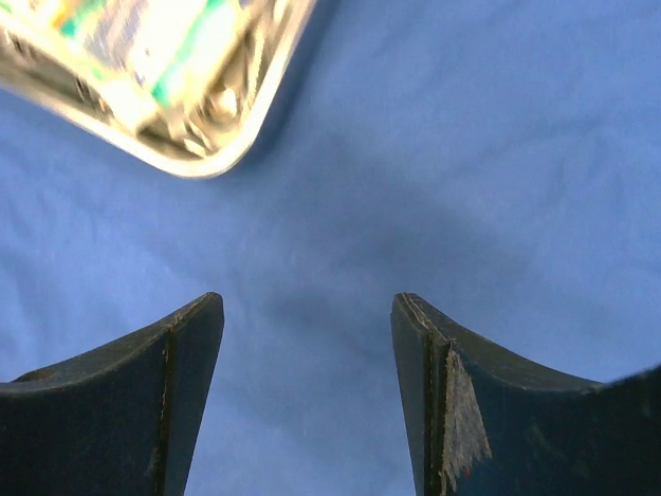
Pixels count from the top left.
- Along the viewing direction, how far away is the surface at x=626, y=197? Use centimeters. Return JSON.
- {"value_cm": 17.9}
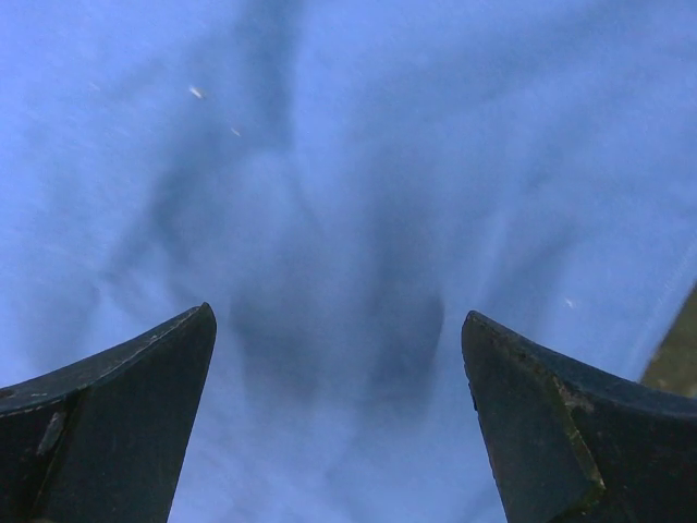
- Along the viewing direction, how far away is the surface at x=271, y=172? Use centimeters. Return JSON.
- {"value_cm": 14.3}
